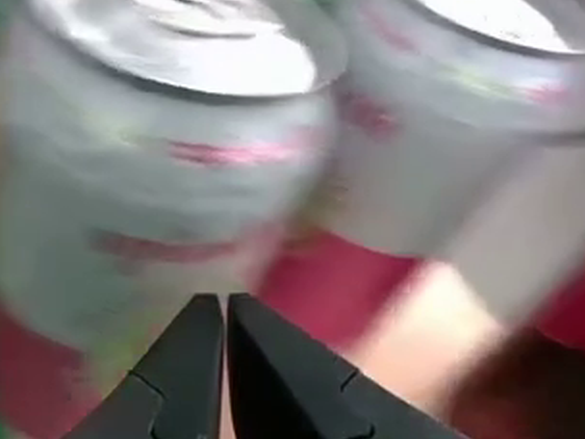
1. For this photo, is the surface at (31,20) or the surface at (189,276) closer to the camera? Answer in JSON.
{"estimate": "surface at (31,20)"}
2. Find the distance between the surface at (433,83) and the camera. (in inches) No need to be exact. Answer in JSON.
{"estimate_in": 6}
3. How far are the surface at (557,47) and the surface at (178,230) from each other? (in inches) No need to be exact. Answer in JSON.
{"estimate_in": 4}
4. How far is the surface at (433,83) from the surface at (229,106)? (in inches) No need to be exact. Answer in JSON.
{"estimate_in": 3}
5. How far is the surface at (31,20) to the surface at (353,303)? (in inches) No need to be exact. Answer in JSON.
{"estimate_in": 5}
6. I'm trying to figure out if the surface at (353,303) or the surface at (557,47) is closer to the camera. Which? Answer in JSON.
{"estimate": "surface at (557,47)"}
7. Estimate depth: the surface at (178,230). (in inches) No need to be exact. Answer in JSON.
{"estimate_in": 4}
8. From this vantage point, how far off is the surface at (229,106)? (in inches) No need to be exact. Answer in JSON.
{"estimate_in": 4}
